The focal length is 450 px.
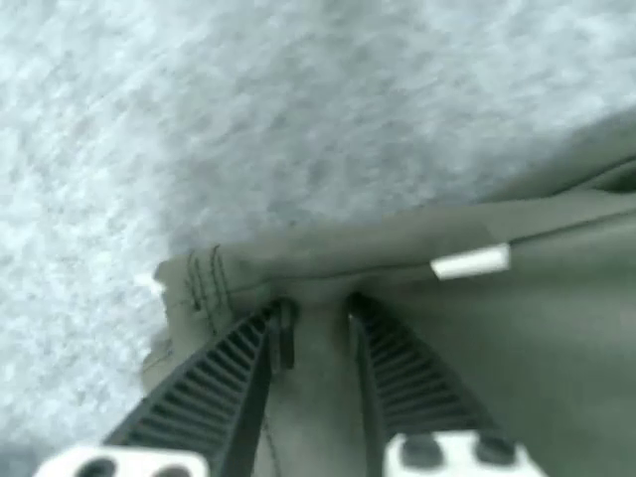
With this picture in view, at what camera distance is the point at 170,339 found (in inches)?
4.96

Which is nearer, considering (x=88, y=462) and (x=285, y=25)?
(x=88, y=462)

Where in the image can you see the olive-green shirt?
(517, 358)

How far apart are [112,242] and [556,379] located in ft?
0.404

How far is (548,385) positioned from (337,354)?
0.054 meters

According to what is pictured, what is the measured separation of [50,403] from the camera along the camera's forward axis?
0.138 metres

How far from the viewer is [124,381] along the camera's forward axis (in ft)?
0.438

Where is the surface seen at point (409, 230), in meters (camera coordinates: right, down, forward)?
(0.023, -0.002, 0.112)

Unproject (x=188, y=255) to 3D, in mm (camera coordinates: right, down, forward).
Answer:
(-35, 5, 123)

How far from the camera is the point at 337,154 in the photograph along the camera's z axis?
0.115 meters

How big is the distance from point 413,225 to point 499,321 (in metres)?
0.033

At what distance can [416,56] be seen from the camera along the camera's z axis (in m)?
0.110

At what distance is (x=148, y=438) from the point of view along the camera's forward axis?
3.13 inches

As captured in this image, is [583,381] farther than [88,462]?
Yes

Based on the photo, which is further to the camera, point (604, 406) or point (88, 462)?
point (604, 406)

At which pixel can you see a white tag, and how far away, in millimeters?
[470, 262], 112 millimeters

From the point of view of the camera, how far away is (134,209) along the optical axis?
0.124 meters

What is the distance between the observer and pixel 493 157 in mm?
111
